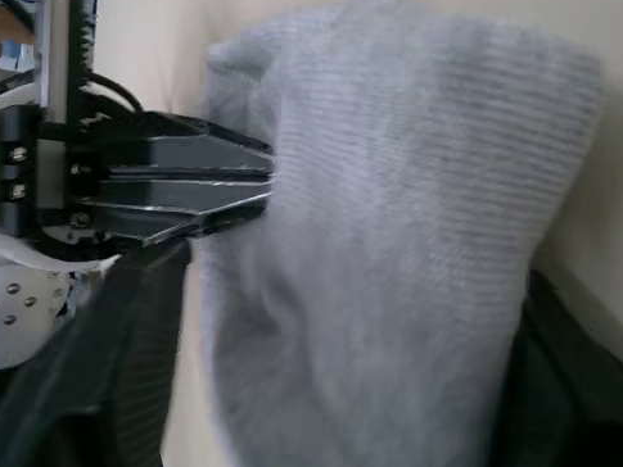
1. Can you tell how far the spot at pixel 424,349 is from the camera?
That's 6.7cm.
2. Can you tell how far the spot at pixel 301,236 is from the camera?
That's 8.9cm.
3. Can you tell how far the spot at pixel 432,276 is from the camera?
That's 6.5cm.
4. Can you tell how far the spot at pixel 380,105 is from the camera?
That's 6.7cm.
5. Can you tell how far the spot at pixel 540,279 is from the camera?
That's 7.4cm.
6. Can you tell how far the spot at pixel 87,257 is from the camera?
That's 15.7cm.
